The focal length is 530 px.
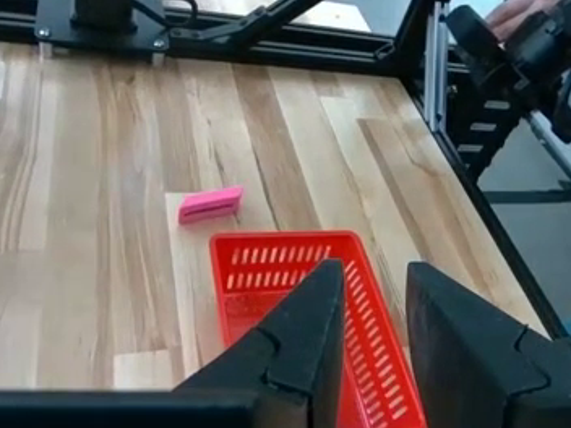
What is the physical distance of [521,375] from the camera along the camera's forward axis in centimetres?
6.0

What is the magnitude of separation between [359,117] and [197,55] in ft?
0.642

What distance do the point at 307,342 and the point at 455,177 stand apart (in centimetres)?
54.0

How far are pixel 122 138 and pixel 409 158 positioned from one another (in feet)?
0.980

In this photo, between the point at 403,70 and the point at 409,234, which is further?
the point at 403,70

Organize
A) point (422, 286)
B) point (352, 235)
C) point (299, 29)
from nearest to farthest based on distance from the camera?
point (422, 286) → point (352, 235) → point (299, 29)

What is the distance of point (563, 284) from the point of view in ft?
5.841

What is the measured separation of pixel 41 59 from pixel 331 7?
0.420 metres

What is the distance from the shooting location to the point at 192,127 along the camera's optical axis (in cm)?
52.4

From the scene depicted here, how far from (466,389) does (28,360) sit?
33.4 centimetres

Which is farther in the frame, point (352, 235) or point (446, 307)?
point (352, 235)

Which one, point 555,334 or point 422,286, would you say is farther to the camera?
point 555,334

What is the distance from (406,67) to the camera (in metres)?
0.670

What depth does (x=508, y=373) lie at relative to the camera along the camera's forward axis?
0.199 ft

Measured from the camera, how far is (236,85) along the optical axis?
0.586 m

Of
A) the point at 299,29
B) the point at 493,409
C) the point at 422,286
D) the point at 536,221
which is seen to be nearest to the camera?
the point at 493,409

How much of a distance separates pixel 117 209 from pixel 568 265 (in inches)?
73.04

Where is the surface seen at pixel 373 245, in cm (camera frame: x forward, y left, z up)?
(47.7, -8.2, -2.9)

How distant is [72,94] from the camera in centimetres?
51.1

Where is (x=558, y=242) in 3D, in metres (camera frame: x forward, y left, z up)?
(1.925, -1.047, -0.109)

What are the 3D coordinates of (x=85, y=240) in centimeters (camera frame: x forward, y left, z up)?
(40.8, 14.9, -2.0)

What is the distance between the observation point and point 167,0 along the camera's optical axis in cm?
62.1

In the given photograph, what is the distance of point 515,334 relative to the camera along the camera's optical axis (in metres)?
0.070
